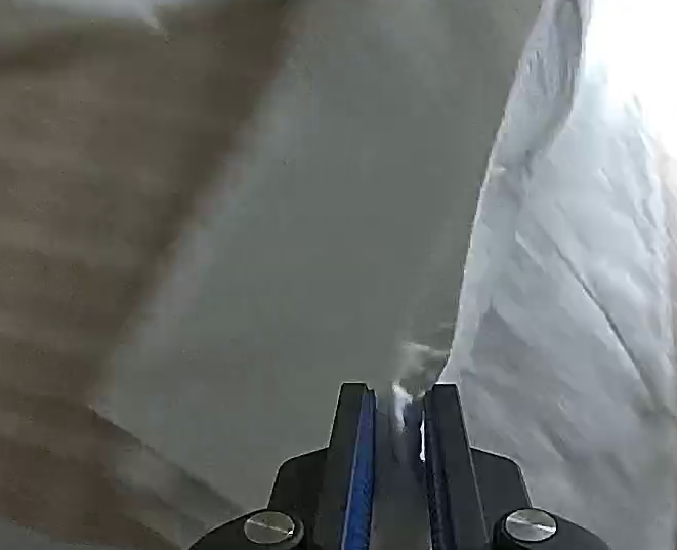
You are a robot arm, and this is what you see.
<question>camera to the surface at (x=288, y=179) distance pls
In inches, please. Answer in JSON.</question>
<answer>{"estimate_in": 10.2}</answer>
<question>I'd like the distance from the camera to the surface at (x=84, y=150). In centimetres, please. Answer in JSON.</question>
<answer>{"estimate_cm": 26.0}</answer>
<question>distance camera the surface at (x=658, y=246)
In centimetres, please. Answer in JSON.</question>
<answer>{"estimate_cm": 31.2}</answer>
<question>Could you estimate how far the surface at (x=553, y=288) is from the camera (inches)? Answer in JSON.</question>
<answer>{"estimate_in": 11.2}</answer>
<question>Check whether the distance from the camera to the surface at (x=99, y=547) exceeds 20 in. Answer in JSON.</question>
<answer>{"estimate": false}</answer>
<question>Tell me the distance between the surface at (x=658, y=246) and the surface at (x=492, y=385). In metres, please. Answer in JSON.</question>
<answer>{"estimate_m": 0.136}</answer>
